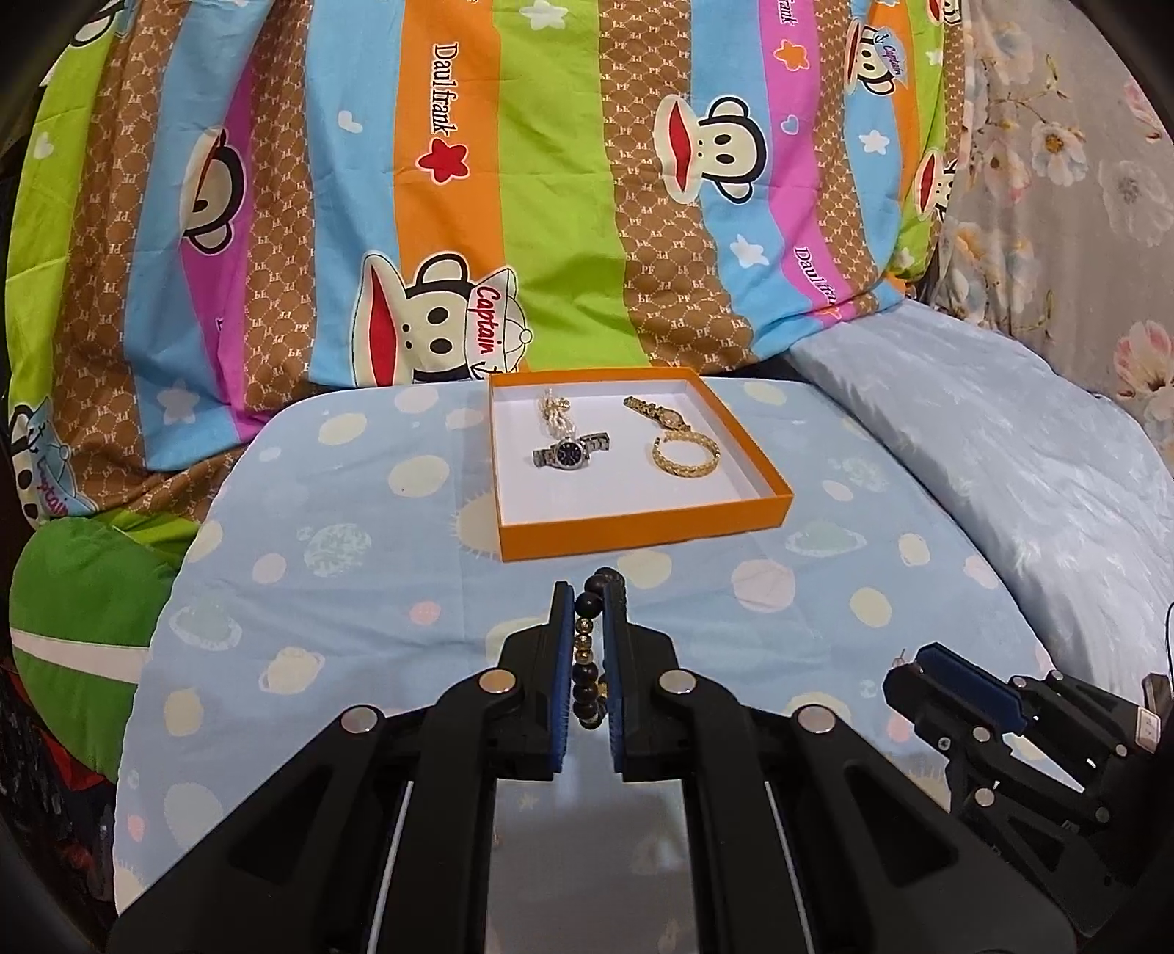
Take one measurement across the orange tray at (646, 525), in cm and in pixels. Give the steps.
Actual span ≈ 21.5 cm
Edge pixels: (493, 469), (756, 444)
Apparent span = sqrt((756 - 493)^2 + (469 - 444)^2) = 264 px
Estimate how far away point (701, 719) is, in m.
0.07
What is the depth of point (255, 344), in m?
0.44
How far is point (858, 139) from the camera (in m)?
0.57
